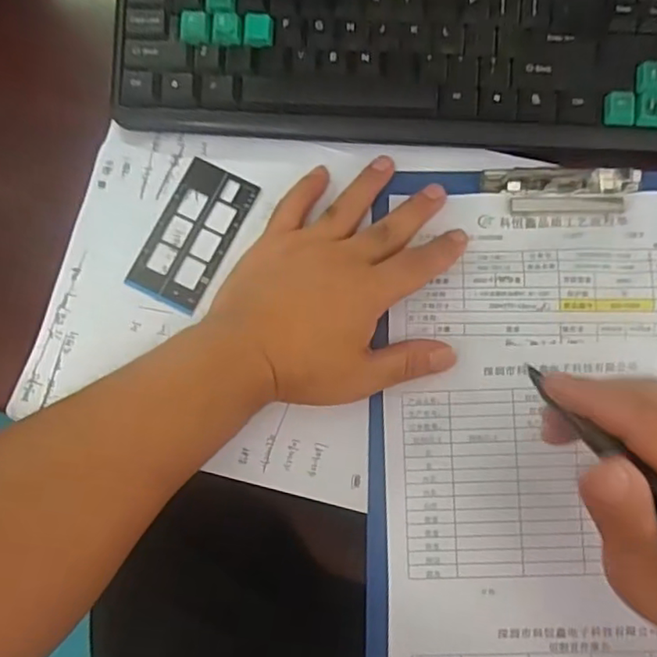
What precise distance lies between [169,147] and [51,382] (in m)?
0.159

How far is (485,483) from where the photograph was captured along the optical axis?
13.06 inches

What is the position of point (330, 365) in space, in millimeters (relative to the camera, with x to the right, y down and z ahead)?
(2, 21, 320)

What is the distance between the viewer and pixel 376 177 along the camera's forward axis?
380mm

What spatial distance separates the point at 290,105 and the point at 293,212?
2.68 inches

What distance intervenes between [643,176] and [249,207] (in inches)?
9.51

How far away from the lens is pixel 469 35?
0.386m

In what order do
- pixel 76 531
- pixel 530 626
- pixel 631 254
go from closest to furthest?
1. pixel 76 531
2. pixel 530 626
3. pixel 631 254

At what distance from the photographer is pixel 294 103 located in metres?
0.386

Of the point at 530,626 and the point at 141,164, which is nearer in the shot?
the point at 530,626

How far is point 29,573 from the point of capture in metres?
0.212

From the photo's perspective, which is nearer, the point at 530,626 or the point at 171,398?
the point at 171,398

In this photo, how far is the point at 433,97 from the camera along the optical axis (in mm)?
379

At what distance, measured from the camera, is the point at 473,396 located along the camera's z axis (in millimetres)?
345

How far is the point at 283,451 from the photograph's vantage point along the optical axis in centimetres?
34.6

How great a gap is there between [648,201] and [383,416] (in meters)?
0.205

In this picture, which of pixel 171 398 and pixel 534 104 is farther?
pixel 534 104

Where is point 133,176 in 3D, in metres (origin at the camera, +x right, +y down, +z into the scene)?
(-0.117, -0.088, 0.393)

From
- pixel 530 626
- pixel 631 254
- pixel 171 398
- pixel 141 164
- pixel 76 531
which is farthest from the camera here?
pixel 141 164

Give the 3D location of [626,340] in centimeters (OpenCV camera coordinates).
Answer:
(17.5, 0.8, 34.3)

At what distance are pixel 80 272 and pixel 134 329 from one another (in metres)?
0.048

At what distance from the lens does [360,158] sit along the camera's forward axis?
1.270 feet

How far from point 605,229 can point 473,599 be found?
233mm
